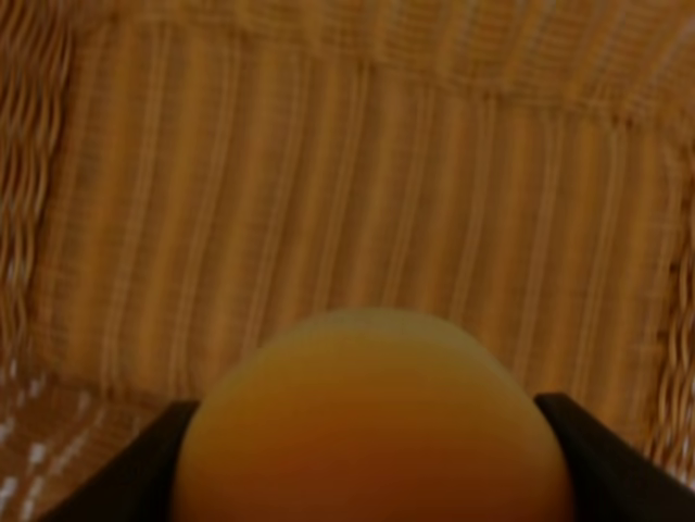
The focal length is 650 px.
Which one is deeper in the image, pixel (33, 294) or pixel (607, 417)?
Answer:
pixel (33, 294)
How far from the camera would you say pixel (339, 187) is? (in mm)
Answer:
243 millimetres
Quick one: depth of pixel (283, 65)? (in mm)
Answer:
241 millimetres
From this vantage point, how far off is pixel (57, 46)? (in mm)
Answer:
213 millimetres
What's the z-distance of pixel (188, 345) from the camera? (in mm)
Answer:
238 millimetres
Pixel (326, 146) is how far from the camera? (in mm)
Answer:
243 millimetres
